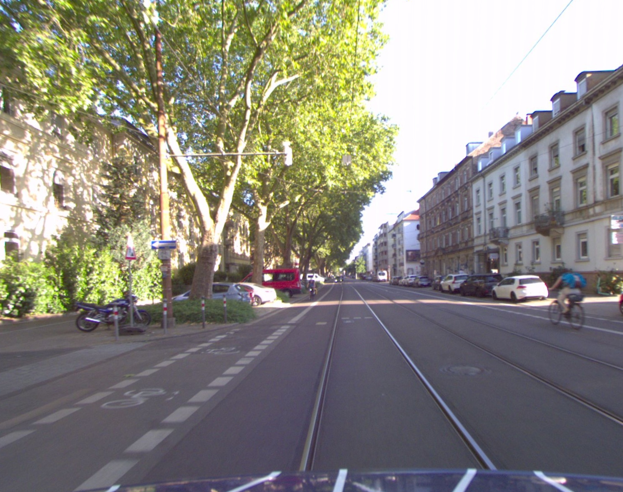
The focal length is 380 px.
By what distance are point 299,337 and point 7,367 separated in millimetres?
6438

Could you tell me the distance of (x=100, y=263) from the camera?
21.3 metres

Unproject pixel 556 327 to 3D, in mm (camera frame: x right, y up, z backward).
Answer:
(7305, -2434, -10476)

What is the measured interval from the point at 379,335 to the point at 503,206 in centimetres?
3075

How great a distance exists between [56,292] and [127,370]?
12.7 m

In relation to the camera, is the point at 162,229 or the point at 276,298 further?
the point at 162,229

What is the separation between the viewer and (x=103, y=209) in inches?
914

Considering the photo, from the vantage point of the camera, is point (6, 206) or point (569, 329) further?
point (6, 206)

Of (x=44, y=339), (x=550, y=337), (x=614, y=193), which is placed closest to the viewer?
(x=550, y=337)

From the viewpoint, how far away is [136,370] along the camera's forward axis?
769 cm

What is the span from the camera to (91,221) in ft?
75.9

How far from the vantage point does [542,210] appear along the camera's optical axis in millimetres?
28425

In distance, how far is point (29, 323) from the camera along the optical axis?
16.2m

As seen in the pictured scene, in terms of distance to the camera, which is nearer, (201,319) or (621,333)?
(621,333)

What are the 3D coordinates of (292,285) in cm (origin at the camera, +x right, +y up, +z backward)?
(-136, -338, -3171)

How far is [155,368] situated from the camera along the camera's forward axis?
7675 millimetres

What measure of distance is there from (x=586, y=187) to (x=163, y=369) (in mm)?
27074

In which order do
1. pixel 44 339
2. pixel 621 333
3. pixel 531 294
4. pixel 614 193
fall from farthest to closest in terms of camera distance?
pixel 614 193 > pixel 531 294 > pixel 44 339 > pixel 621 333

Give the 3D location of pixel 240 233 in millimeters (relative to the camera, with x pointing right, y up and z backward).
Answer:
(-11390, 1787, -65496)

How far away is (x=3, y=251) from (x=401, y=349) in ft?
66.3

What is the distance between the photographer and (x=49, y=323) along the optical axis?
644 inches

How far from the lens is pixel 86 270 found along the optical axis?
19.9 metres

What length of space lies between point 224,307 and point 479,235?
36.1 m
